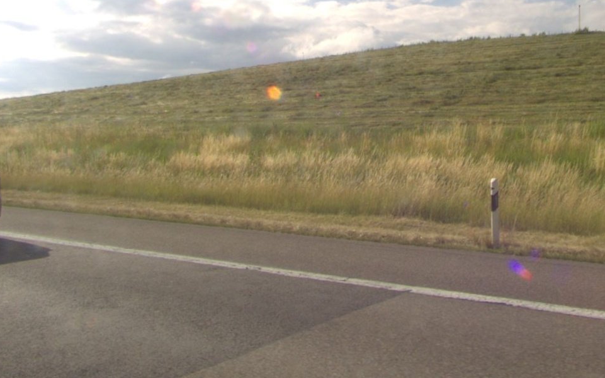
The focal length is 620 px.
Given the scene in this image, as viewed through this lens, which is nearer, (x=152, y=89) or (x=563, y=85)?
(x=563, y=85)

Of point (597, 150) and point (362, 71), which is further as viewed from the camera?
point (362, 71)

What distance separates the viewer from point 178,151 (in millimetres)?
29740

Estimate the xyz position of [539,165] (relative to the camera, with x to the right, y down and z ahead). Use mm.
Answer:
(7669, -709, 19237)

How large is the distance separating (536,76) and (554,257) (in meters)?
39.5

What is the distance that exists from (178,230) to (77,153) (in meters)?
25.4

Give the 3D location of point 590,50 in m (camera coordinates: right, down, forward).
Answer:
(27.87, -12.80, 56.29)

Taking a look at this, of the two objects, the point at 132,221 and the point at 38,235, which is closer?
the point at 38,235

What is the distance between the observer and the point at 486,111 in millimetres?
33248

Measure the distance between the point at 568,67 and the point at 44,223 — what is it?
4416cm

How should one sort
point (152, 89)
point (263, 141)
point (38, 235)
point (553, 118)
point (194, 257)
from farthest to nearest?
1. point (152, 89)
2. point (263, 141)
3. point (553, 118)
4. point (38, 235)
5. point (194, 257)

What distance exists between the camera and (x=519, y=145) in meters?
20.6

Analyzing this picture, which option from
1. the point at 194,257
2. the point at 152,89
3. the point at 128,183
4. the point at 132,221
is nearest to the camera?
the point at 194,257

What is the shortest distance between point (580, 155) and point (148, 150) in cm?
2241

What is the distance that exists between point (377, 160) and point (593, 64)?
32.1 meters

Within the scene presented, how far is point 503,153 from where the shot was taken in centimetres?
2081

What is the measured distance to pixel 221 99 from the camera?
2246 inches

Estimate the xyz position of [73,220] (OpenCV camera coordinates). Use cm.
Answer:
(-474, 60, 1390)

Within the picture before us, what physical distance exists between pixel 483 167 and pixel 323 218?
667 centimetres

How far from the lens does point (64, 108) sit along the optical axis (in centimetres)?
6602

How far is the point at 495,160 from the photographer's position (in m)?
20.3

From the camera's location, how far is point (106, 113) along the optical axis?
57.7m

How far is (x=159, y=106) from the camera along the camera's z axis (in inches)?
2283
